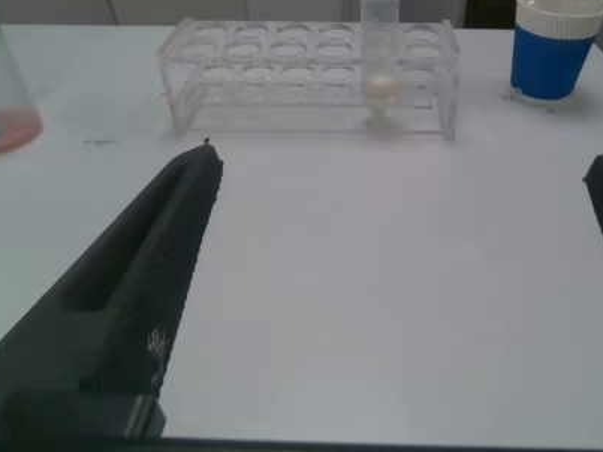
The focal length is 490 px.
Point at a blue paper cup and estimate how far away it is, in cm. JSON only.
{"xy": [561, 12], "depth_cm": 43.6}
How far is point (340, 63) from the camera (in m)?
0.39
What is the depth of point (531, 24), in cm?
41.1
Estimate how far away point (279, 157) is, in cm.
39.0
